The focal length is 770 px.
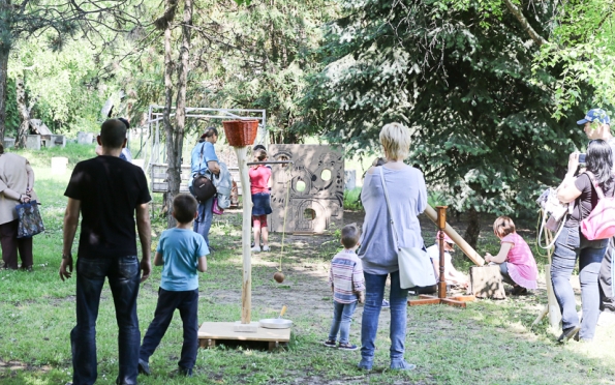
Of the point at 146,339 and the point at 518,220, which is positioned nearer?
the point at 146,339

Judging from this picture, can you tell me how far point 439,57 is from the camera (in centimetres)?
1265

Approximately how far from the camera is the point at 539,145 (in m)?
12.9

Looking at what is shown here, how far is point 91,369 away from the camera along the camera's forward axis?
5.05 m

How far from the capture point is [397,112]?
505 inches

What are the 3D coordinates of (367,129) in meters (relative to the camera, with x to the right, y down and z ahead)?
(1.00, -1.04, 12.91)

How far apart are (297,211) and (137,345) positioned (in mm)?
11718

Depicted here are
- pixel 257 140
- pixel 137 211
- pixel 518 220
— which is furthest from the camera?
pixel 257 140

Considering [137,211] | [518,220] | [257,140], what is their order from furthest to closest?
[257,140] → [518,220] → [137,211]

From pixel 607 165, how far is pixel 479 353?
204 cm

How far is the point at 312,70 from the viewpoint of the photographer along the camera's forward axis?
2037 centimetres

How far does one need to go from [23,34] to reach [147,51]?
892cm

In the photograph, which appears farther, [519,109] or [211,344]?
[519,109]

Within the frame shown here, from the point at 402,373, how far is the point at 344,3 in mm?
8389

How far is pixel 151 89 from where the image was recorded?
24.8 metres

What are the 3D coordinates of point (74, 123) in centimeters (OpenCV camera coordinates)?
(-1623, -480, 5366)

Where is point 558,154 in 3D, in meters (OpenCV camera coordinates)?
(4.12, -0.62, 12.81)

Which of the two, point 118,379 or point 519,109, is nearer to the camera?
point 118,379

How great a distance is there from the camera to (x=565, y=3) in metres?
11.2

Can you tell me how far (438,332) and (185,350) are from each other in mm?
2898

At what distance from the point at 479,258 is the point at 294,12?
1507cm

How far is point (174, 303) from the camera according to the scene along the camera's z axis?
5541 millimetres

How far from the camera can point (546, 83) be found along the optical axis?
39.9 feet
